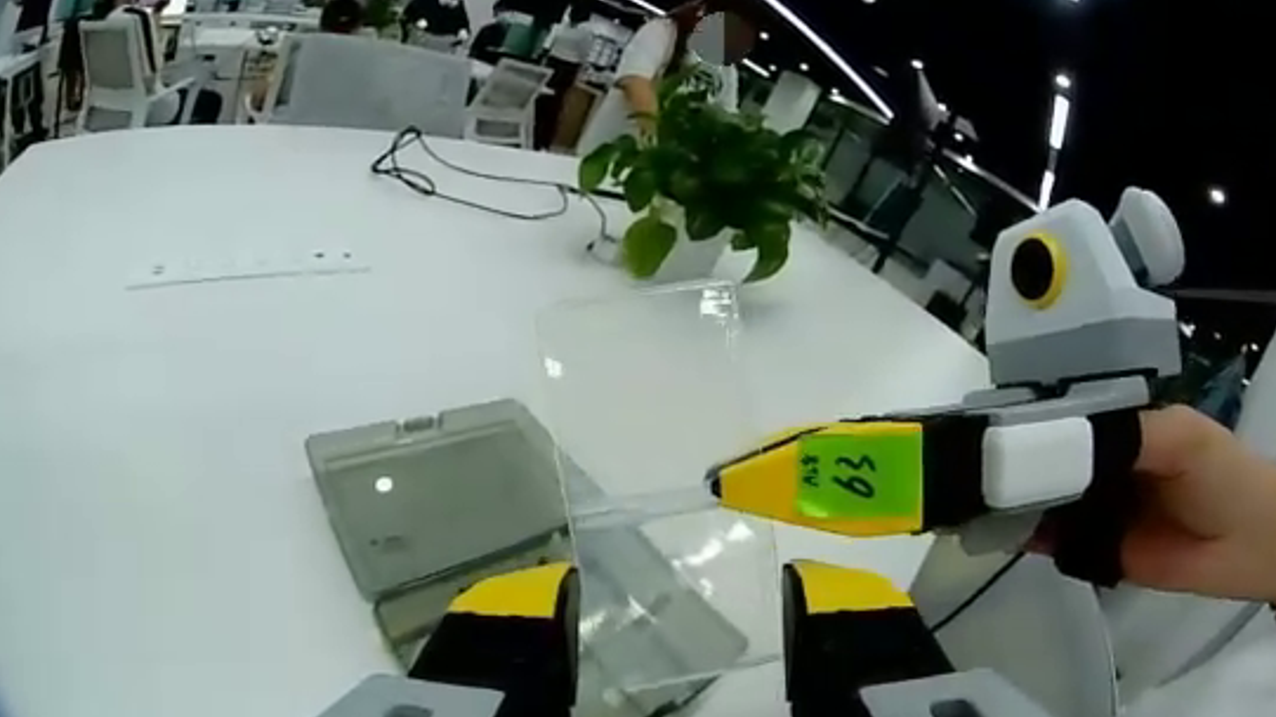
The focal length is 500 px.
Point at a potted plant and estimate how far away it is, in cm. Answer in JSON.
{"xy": [720, 180], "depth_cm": 61.4}
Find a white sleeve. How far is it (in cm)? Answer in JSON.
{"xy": [647, 55], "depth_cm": 139.1}
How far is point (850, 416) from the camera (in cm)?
64.0
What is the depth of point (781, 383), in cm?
63.7
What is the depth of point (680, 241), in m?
0.67
